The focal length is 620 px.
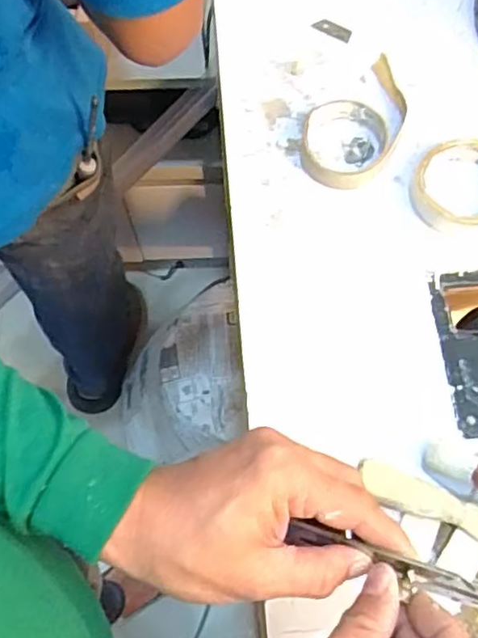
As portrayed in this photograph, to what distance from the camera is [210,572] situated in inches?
11.77

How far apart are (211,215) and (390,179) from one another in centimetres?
63.4

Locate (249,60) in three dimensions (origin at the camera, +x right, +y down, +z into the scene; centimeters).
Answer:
(1.1, -25.9, 61.3)

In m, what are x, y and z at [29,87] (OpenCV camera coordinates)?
(-0.165, -0.182, 0.489)

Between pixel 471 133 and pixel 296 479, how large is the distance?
16.12 inches

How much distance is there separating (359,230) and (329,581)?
31.4cm

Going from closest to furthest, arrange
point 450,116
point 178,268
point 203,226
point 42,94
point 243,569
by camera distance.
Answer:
point 243,569 → point 42,94 → point 450,116 → point 203,226 → point 178,268

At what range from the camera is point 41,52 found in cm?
48.1

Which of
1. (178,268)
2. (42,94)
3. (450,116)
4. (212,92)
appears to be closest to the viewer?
(42,94)

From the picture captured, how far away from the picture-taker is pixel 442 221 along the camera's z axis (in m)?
0.538

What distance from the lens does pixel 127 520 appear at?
0.303m

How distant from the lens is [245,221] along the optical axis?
1.793ft

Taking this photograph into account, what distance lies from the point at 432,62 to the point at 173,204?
61.6 cm

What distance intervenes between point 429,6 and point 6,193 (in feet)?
1.527

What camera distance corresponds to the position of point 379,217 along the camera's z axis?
0.545m

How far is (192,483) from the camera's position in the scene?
31.2 cm

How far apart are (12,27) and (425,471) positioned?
443mm

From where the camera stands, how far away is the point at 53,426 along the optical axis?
0.323 m

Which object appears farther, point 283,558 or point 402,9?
point 402,9

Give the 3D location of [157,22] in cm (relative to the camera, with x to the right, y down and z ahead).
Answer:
(-5.3, -19.4, 40.1)

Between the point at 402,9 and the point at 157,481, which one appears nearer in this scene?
the point at 157,481

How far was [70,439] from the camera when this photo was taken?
1.008 ft

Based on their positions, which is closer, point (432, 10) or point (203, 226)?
point (432, 10)
